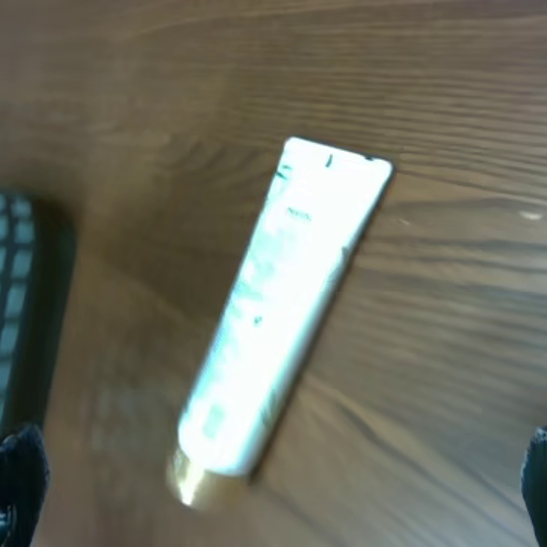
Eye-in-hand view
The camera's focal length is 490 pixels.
Query: Quick check: the tube at pixel (328, 180) wider than 3 inches? Write 1 for yes and 0 for no.
Result: 0
Query: What's the camera's distance to the tube at pixel (328, 180)?
Result: I'd say 10.8 inches.
Query: What's your best estimate of how long the tube at pixel (328, 180) is?
Result: I'd put the tube at pixel (328, 180) at 9.8 inches.
